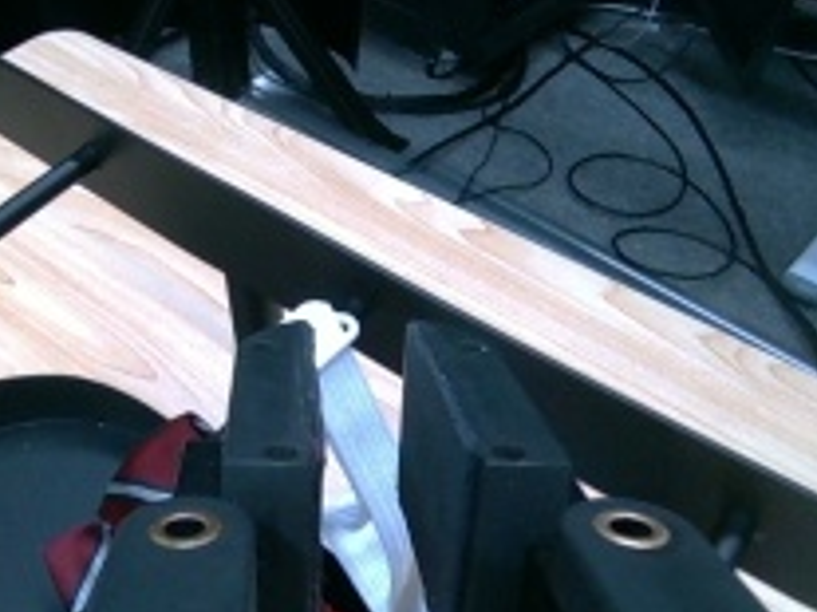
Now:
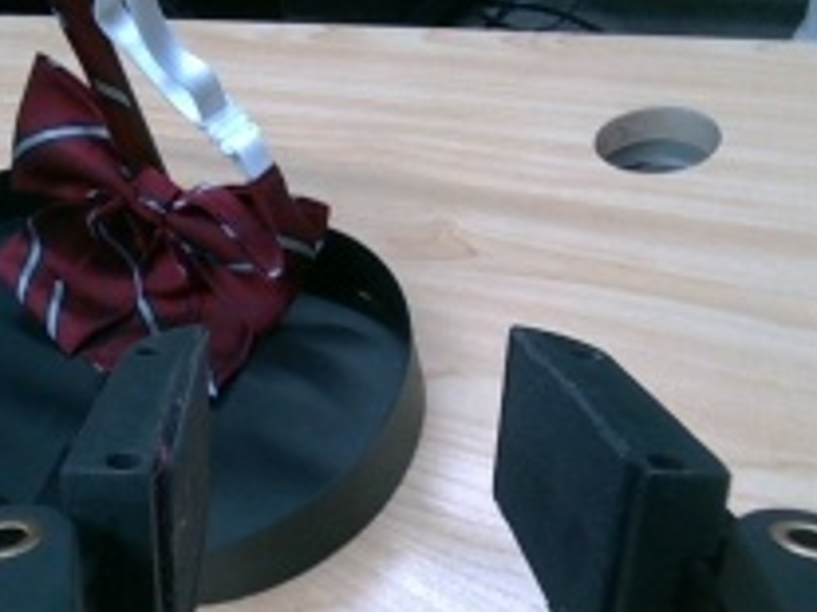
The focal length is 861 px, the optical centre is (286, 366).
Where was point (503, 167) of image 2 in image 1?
hidden
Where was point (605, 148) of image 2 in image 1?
hidden
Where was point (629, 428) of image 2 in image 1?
on the gripper
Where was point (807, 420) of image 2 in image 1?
out of view
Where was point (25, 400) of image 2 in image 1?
out of view
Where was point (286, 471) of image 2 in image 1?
out of view
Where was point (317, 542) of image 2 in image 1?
out of view
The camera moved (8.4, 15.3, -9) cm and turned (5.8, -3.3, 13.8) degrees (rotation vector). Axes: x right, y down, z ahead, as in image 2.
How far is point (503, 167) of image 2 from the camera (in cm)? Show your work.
Same point in image 1: hidden, so can't triangulate
Estimated depth: about 37.8 cm
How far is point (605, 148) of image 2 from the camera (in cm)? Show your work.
Same point in image 1: hidden, so can't triangulate
Estimated depth: about 38.2 cm
